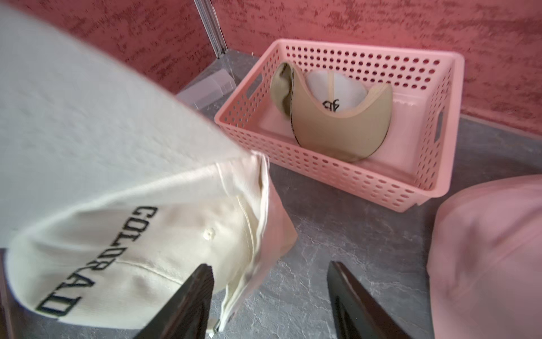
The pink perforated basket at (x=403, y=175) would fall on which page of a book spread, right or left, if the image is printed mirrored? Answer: left
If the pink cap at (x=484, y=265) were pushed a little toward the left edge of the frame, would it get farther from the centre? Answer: no
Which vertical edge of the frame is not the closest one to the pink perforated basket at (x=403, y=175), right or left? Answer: left
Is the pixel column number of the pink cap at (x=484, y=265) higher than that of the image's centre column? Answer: yes
